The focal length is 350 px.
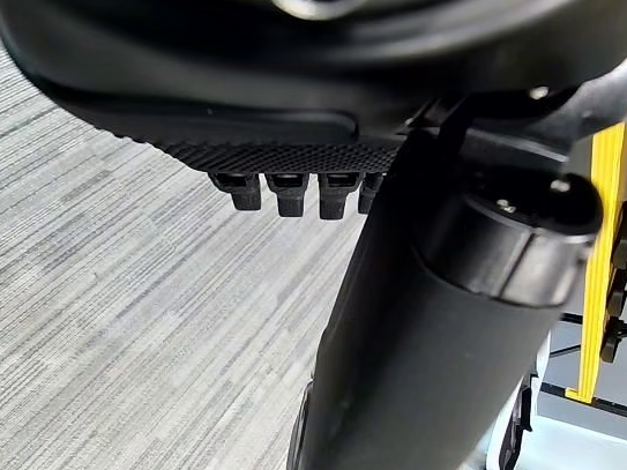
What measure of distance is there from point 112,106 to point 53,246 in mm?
630

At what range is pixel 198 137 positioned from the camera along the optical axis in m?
0.074

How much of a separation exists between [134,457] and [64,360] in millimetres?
244

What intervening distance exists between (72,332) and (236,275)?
1.038 feet

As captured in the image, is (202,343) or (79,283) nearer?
(79,283)

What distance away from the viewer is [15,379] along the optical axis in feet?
1.758

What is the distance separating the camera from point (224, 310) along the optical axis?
2.560 feet

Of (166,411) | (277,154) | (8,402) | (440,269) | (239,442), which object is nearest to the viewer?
(440,269)

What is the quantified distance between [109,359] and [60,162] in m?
0.346

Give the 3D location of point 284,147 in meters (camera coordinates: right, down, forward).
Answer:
(-0.007, -0.022, 0.089)

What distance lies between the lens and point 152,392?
2.228 feet

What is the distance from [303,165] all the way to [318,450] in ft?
0.280

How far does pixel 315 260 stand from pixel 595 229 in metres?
0.931

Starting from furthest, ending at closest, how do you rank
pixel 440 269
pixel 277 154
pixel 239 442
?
pixel 239 442 > pixel 277 154 > pixel 440 269

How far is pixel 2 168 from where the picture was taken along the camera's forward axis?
1.693ft

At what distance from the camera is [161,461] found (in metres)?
0.702

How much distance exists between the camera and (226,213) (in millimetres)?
762

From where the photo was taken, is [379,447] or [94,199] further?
[94,199]

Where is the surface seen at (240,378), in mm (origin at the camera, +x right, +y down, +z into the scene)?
(-174, 343, 832)

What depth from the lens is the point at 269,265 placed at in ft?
2.829

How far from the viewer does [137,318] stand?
0.652 meters

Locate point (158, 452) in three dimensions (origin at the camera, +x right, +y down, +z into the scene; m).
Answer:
(-0.311, 0.436, 0.697)

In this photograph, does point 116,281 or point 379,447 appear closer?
point 379,447
